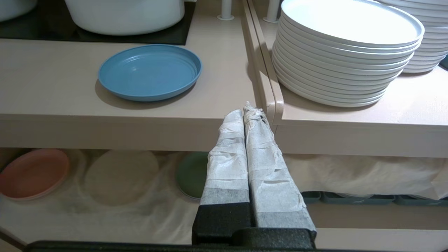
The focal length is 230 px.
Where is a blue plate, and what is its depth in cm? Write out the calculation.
Location: (151, 72)
Opposite edges: (100, 81), (201, 64)
Size in the image = √((201 − 100)² + (81 − 64)²) = 102 px
True size ≈ 19.3 cm
Distance from the camera = focal length × true size / size in the image = 230 × 19.3 / 102 = 43.5 cm
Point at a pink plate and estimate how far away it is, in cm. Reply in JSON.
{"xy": [35, 174], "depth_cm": 75.9}
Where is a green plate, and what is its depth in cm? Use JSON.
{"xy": [191, 169], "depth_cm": 78.8}
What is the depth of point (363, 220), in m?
0.790
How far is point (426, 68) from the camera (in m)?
0.507
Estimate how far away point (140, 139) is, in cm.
41.0
